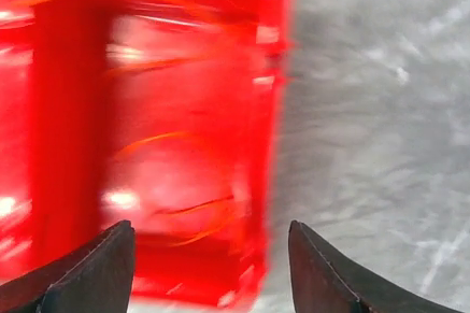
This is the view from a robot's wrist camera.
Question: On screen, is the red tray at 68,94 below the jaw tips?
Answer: No

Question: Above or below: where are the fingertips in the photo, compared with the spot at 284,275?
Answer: Above

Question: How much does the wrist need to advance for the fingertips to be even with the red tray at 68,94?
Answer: 9.3 centimetres

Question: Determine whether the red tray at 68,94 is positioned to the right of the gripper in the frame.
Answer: No

